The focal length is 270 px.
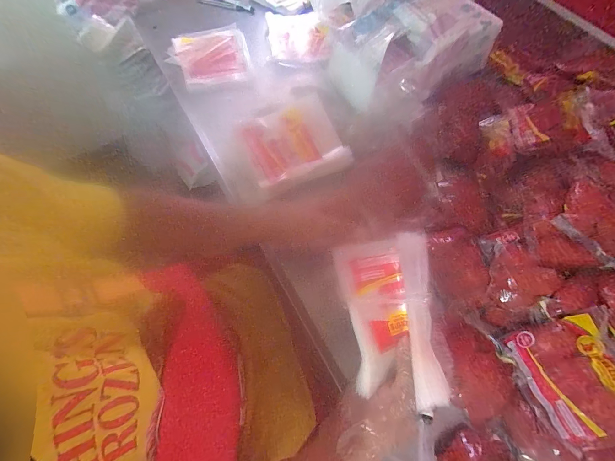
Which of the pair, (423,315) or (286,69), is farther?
(286,69)

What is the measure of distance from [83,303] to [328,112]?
472 mm

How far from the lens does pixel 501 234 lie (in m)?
0.44

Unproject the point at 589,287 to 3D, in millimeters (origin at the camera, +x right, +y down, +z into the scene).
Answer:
(377, 76, 368)

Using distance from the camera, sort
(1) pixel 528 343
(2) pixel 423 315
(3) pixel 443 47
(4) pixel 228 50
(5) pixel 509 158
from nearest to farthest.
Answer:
(2) pixel 423 315 → (1) pixel 528 343 → (5) pixel 509 158 → (3) pixel 443 47 → (4) pixel 228 50

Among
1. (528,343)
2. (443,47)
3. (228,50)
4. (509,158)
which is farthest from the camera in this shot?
(228,50)

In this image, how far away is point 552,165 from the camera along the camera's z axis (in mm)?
431

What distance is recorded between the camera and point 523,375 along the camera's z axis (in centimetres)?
36.3

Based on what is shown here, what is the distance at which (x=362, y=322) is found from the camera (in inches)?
12.74

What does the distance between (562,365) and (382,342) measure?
0.23 m

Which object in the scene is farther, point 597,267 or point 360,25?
point 360,25

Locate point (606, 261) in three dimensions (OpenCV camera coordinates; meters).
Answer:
(0.402, 0.042, 0.370)

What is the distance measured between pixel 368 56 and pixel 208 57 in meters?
0.35

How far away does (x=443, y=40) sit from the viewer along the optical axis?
0.55m

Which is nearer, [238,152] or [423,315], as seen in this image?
[423,315]

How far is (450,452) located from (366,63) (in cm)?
64.8

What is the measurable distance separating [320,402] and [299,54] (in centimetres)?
75.6

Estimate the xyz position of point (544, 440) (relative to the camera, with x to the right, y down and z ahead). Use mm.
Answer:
(280, 248, 325)

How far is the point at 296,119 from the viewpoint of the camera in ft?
1.71

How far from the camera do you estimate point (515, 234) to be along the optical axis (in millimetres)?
429

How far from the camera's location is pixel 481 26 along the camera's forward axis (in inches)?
21.60

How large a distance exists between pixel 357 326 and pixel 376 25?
1.869 ft

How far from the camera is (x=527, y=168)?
0.45 meters
